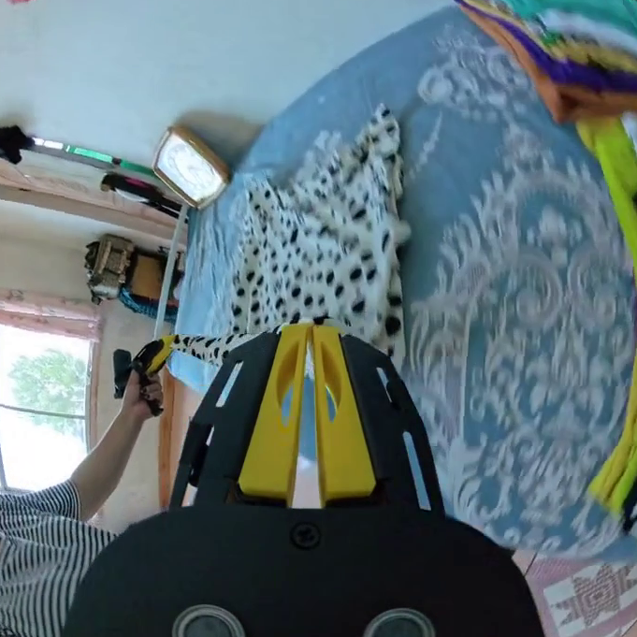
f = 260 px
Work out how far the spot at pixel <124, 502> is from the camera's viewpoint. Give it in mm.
About 2503 mm.
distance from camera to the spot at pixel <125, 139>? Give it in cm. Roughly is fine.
The spot at pixel <125, 139> sits about 94 cm away.
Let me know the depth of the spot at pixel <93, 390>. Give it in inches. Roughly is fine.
Its depth is about 104 in.
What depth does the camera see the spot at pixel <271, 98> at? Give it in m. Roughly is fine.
Depth: 0.79 m.
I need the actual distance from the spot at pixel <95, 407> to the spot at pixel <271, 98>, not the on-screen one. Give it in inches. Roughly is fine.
It's about 157 in.
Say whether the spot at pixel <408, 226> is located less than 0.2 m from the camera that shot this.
No
